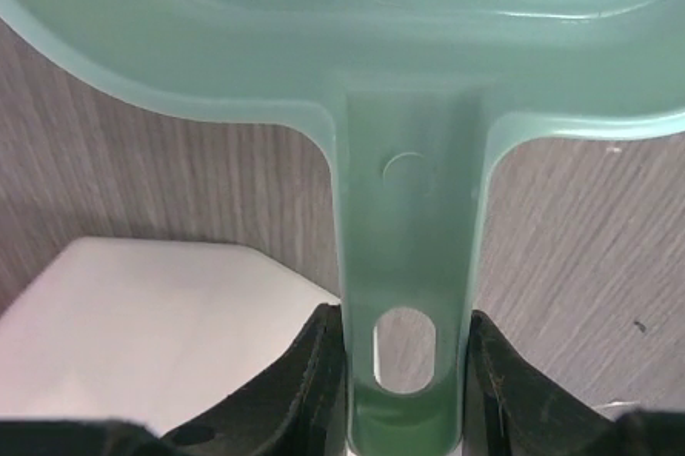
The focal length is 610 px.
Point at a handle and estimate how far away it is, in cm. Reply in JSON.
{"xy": [410, 177], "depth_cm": 10.1}
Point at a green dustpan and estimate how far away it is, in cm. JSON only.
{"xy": [430, 20], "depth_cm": 10.9}
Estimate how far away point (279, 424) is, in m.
0.08
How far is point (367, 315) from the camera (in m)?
0.12
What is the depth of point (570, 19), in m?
0.11
